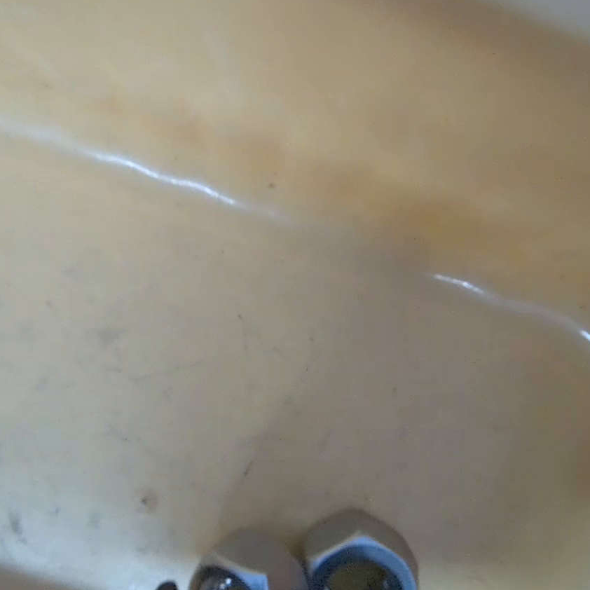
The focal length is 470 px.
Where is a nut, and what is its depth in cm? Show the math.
Location: (358, 553)
Endpoints: (311, 587), (416, 573)
Size in pixels = sqrt((416 - 311)^2 + (587 - 573)^2) = 106 px
Real size: about 2.3 cm
Distance = focal length * real size / size in pixels = 470 * 2.3 / 106 = 10.2 cm
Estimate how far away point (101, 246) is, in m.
0.10
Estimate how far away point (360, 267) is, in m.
0.10
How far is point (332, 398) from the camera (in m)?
0.10
